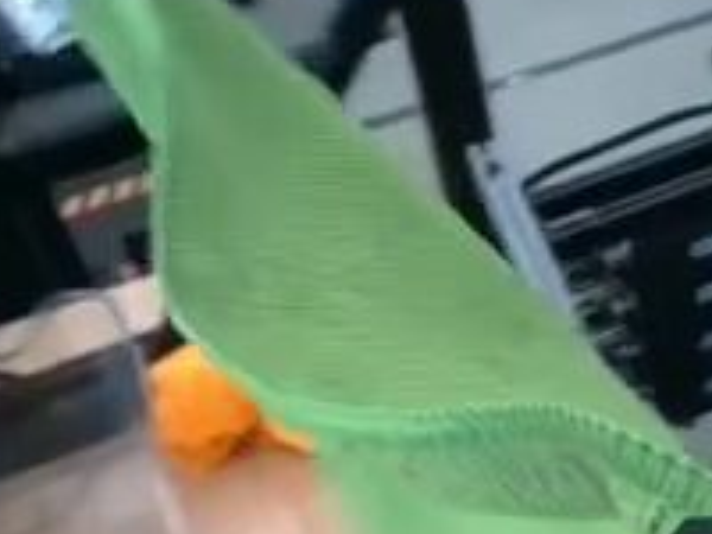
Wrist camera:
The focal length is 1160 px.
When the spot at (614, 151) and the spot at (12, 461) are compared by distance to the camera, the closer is the spot at (12, 461).
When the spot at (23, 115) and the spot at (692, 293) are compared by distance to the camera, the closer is the spot at (692, 293).
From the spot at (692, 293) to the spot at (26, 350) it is forty-five centimetres.
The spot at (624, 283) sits eighty centimetres from the camera.
